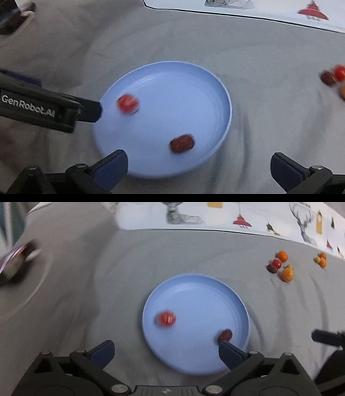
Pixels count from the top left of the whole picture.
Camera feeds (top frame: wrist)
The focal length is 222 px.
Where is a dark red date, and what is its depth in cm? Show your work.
Location: (182, 143)
Edge pixels: (170, 149), (193, 139)
Size in the image = √((193 − 170)² + (149 − 139)²) = 25 px
Physical size ≈ 3.2 cm
Distance from the camera = focal length × physical size / size in the image = 222 × 3.2 / 25 = 28.4 cm
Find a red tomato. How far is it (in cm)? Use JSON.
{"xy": [127, 103], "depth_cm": 31.2}
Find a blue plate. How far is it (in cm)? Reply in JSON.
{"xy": [184, 89], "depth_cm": 34.2}
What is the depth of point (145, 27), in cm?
46.3
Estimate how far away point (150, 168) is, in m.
0.263
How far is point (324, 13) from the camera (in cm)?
46.0
